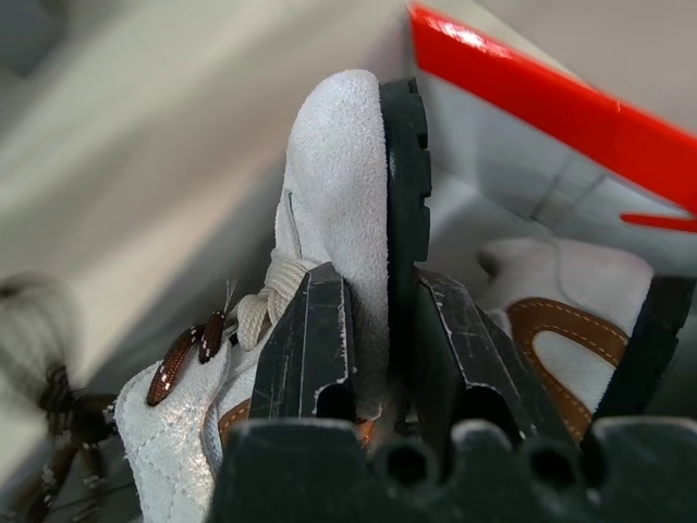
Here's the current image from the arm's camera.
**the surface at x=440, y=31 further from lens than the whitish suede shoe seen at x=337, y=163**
Yes

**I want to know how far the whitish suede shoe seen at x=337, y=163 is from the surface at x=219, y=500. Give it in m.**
0.057m

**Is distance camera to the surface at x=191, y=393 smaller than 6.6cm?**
No

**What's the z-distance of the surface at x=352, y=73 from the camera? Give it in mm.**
89mm

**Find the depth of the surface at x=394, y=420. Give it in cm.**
8.8cm

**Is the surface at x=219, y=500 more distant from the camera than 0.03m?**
Yes

